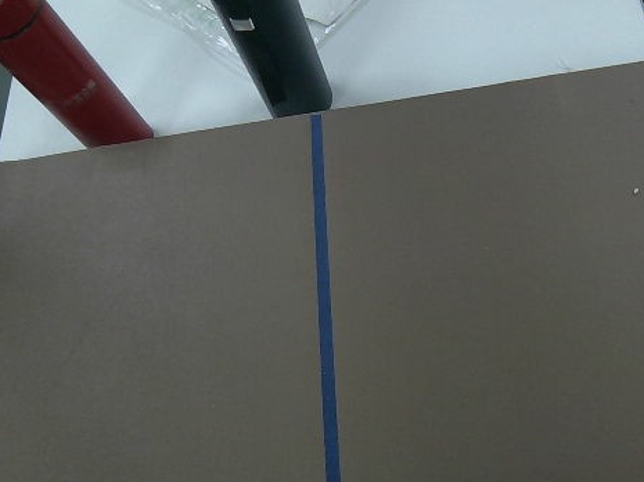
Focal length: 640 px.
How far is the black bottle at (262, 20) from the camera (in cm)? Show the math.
Real size ≈ 6.7 cm
Opposite edges: (229, 33), (300, 7)
Apparent size = √((300 − 229)² + (33 − 7)²) = 76 px
Depth = focal length × real size ÷ apparent size = 640 × 6.7 ÷ 76 = 56.4 cm
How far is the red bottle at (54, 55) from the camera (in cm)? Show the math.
Real size ≈ 6.1 cm
Opposite edges: (21, 82), (76, 38)
Apparent size = √((76 − 21)² + (82 − 38)²) = 70 px
Depth = focal length × real size ÷ apparent size = 640 × 6.1 ÷ 70 = 55.8 cm
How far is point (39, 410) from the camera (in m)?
0.48
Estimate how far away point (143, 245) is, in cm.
52.9
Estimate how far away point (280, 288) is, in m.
0.50
